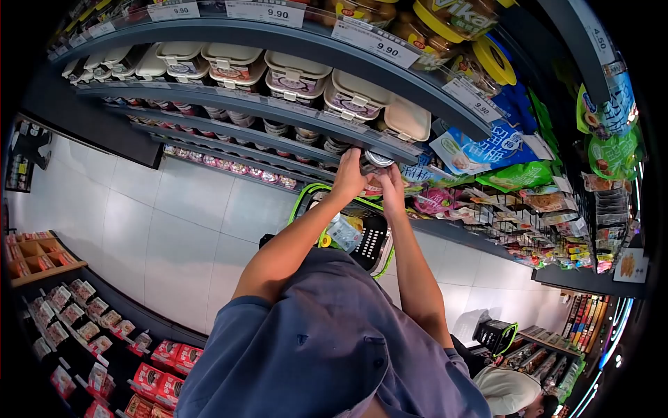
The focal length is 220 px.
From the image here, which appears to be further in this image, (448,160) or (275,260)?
(448,160)

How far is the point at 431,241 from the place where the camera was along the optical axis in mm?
1617

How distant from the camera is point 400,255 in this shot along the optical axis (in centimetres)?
44.9

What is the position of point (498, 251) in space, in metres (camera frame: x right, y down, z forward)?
(1.850, 0.459, 1.799)

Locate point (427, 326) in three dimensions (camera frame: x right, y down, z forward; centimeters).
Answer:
(19.1, 23.2, 35.0)

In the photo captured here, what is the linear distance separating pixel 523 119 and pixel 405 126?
263 mm

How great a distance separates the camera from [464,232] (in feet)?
5.186

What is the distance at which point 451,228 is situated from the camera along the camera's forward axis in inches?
60.03

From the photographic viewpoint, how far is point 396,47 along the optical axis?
0.598 feet

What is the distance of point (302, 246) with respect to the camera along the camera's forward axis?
390mm

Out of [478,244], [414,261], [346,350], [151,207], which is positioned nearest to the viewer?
[346,350]

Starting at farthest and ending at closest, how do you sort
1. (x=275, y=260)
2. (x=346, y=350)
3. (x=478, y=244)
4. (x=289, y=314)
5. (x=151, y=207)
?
(x=478, y=244), (x=151, y=207), (x=275, y=260), (x=289, y=314), (x=346, y=350)

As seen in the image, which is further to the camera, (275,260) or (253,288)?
(275,260)

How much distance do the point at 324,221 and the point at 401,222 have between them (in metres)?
0.175

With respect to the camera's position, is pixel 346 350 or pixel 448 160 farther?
pixel 448 160

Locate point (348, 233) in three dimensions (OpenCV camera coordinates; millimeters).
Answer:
(110, 155, 1384)

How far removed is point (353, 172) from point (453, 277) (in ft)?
5.799

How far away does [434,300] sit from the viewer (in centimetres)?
37.6

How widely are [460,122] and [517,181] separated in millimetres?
355

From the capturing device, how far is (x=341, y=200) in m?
0.459

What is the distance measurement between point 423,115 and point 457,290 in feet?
6.297

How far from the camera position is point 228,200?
51.57 inches

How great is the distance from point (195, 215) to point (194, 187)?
0.665 feet
